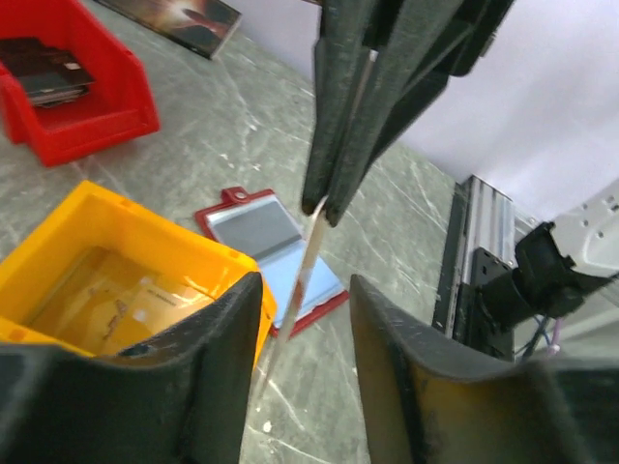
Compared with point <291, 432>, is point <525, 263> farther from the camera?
yes

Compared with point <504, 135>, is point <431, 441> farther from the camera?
no

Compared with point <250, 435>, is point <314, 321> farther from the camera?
yes

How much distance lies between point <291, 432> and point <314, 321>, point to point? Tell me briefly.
roughly 104 mm

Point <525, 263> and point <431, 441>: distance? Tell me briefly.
434 mm or so.

